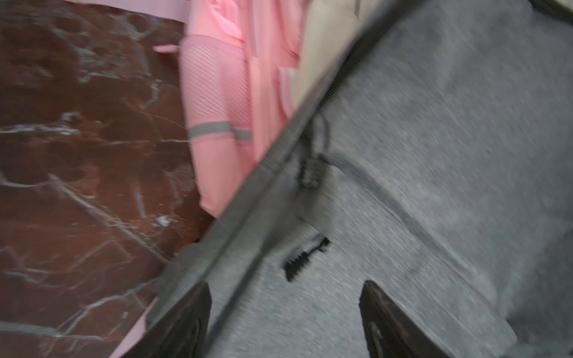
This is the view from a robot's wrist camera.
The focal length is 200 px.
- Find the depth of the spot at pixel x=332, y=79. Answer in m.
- approximately 0.149 metres
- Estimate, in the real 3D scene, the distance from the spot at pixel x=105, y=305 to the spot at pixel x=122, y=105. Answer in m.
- approximately 0.167 metres
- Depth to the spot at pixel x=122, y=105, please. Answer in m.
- approximately 0.189 metres
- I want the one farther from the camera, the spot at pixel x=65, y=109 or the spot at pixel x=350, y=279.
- the spot at pixel x=65, y=109
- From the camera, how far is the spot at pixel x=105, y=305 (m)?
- approximately 0.171 metres
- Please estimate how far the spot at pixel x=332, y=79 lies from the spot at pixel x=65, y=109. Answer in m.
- approximately 0.227 metres
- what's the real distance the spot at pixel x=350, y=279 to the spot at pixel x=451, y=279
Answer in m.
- approximately 0.087 metres
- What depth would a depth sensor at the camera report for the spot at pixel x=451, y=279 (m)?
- approximately 0.160 metres
